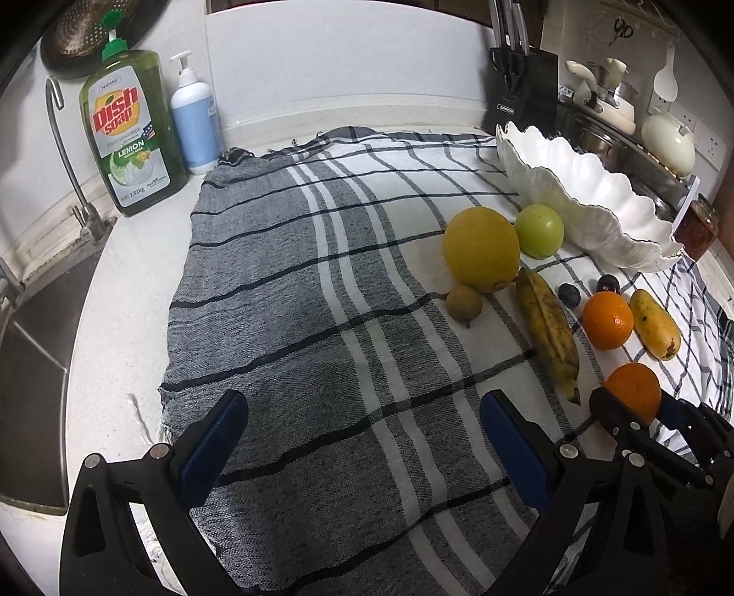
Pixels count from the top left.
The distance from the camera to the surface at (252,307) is 177 millimeters.
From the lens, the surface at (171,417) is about 127 millimeters away.
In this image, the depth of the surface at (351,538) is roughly 99 millimeters.
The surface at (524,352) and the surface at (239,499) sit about 186 millimeters from each other.
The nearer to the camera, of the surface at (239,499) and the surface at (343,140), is the surface at (239,499).
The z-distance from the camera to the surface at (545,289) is 163 millimeters.
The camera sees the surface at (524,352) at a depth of 161 millimeters.
